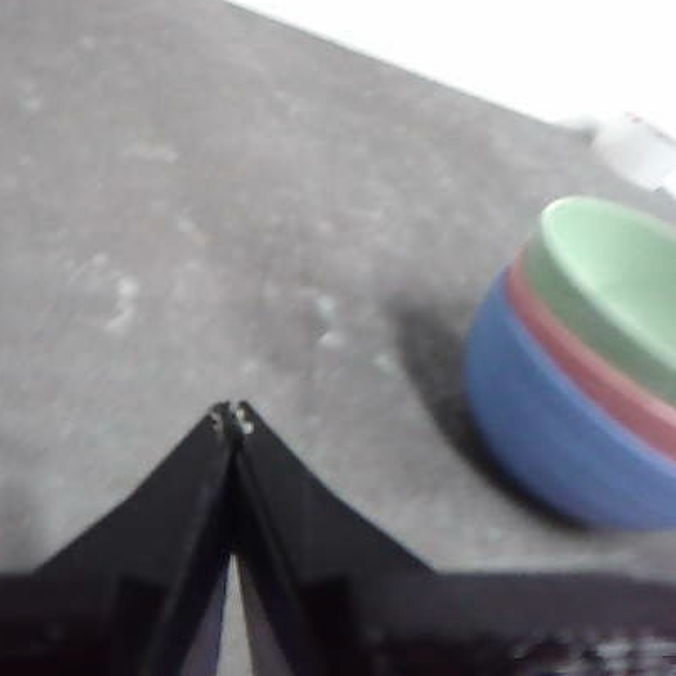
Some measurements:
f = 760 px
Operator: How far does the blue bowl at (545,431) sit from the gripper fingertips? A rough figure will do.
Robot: ~24cm
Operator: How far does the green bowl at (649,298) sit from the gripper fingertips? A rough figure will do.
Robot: ~36cm
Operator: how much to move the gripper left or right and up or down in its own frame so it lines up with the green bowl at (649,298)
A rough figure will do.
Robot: 22cm to the right; 8cm down
